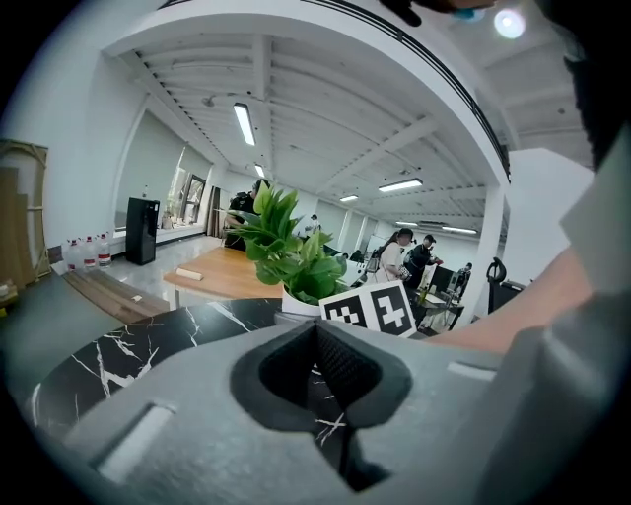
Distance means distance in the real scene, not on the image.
[request] How far apart, point to point, are pixel 193,345 and pixel 341,120?
[reply] approximately 2.68 metres
[request] How far apart, point to point, are pixel 325,112 and pixel 196,311?
[reply] approximately 2.57 metres
[request] How far apart, point to point, are pixel 246,178 and pixel 334,154?
[reply] approximately 3.54 metres
[request] quick check: pixel 193,345 or pixel 334,154 closer to cam?
[reply] pixel 193,345
[request] What depth would a depth sensor at the camera report for pixel 400,160?
[reply] approximately 2.29 metres
